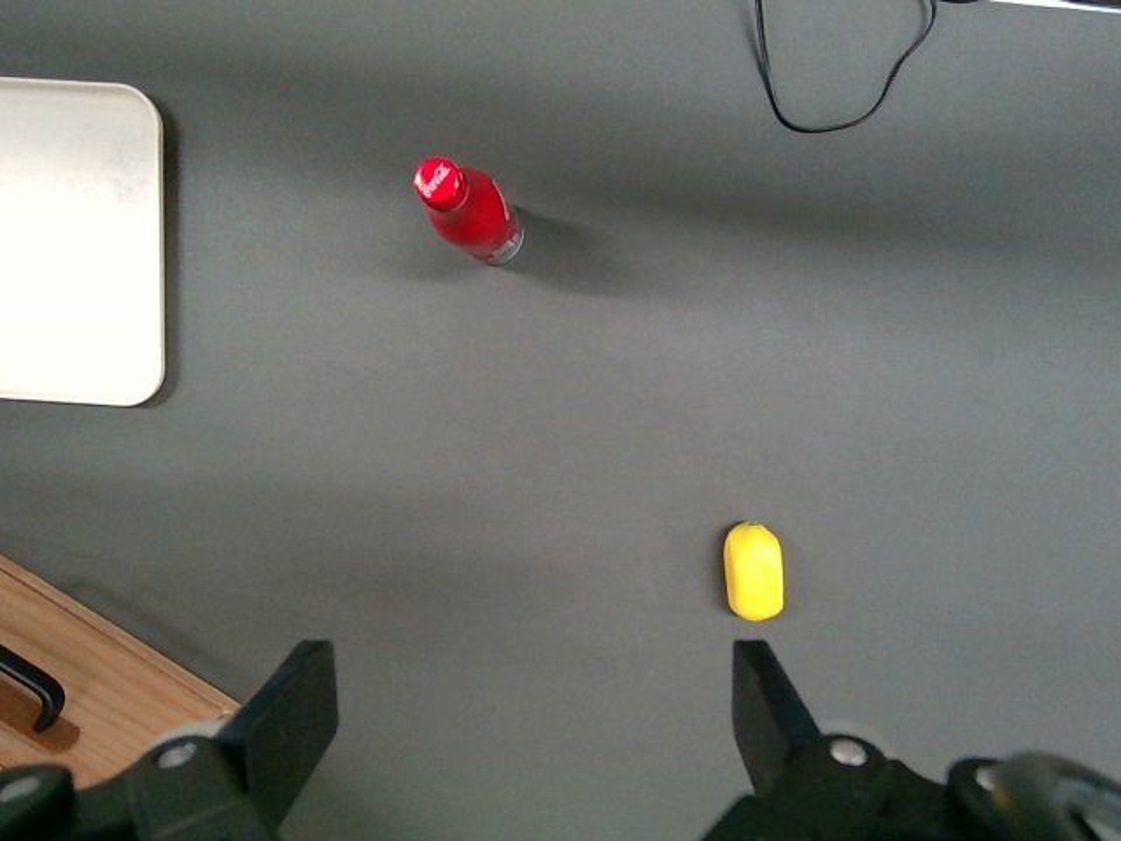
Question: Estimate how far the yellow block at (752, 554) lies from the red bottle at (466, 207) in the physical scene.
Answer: Approx. 34.3 centimeters.

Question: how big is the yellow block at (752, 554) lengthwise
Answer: Approx. 8.1 centimeters.

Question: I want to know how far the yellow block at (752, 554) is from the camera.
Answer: Approx. 55.3 centimeters.

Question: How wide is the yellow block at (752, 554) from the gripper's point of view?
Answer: Approx. 4.4 centimeters.

